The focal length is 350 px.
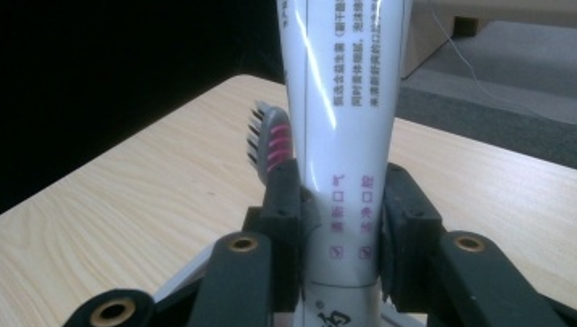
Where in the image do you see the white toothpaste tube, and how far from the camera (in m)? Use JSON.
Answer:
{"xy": [340, 132], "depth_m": 0.082}

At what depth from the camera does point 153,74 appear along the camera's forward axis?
66.9 cm

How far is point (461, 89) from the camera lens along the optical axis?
1577 millimetres

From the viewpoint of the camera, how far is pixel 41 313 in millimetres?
289

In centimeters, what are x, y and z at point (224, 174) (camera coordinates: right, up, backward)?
(-6.8, -1.2, -38.0)

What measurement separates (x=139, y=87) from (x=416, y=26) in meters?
1.382

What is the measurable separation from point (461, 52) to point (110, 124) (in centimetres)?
180.1

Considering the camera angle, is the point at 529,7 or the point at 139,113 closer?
the point at 139,113

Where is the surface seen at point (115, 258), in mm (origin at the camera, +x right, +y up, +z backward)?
(-156, -86, -319)

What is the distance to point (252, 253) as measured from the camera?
0.068 metres

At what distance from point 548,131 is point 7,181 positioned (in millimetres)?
1602

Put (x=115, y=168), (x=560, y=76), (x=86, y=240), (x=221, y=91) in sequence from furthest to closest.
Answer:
(x=560, y=76)
(x=221, y=91)
(x=115, y=168)
(x=86, y=240)

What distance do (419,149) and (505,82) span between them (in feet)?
4.974

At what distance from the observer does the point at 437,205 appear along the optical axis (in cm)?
30.1

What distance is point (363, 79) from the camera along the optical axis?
0.261 ft

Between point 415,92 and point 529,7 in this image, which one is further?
point 415,92

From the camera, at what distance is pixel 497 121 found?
4.489 feet

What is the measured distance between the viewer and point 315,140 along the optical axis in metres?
0.084
